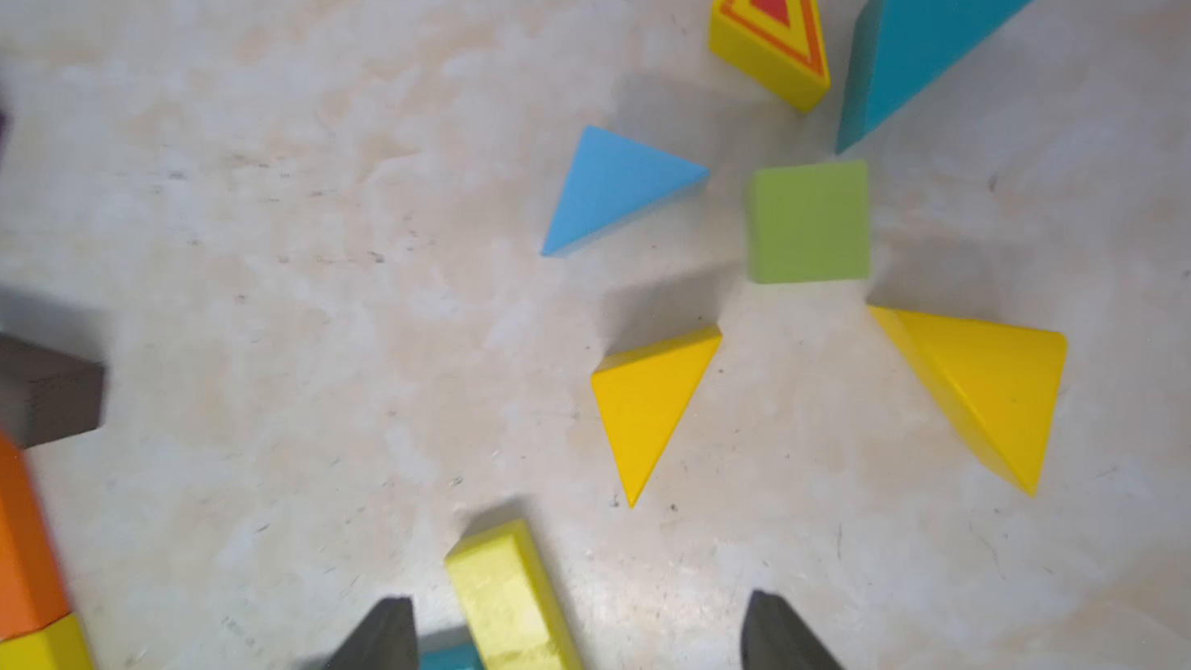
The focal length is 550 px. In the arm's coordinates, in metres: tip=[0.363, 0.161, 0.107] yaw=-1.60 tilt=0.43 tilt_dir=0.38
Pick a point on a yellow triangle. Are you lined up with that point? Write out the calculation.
Yellow triangle: at (650, 407)
Going straight down, the gripper lands at: (629, 462)
Offset right in the image ≈ 0.006 m
Offset up in the image ≈ 0.016 m
Image right, in the arm's axes = (cos(yaw), sin(yaw)) = (cos(-1.60), sin(-1.60)) = (-0.029, -1.000)
Image up, in the arm's axes = (-sin(yaw), cos(yaw)) = (1.000, -0.029)
Move = offset right × image right + offset up × image up = 0.006 × (-0.029, -1.000) + 0.016 × (1.000, -0.029) = (0.016, -0.006) m
New position = tip + move = (0.363, 0.161) + (0.016, -0.006) = (0.379, 0.155) m
Length of the move = √(0.016² + (-0.006)²) = 0.017 m
Lined up (within 0.02 m)? 0.017 < 0.02, so yes
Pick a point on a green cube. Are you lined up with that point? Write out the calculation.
Green cube: at (808, 220)
Going straight down, the gripper lands at: (629, 462)
Offset right in the image ≈ 0.048 m
Offset up in the image ≈ 0.066 m
Image right, in the arm's axes = (cos(yaw), sin(yaw)) = (cos(-1.60), sin(-1.60)) = (-0.029, -1.000)
Image up, in the arm's axes = (-sin(yaw), cos(yaw)) = (1.000, -0.029)
Move = offset right × image right + offset up × image up = 0.048 × (-0.029, -1.000) + 0.066 × (1.000, -0.029) = (0.065, -0.050) m
New position = tip + move = (0.363, 0.161) + (0.065, -0.050) = (0.428, 0.111) m
Length of the move = √(0.065² + (-0.050)²) = 0.082 m
Lined up (within 0.02 m)? 0.082 ≥ 0.02, so no
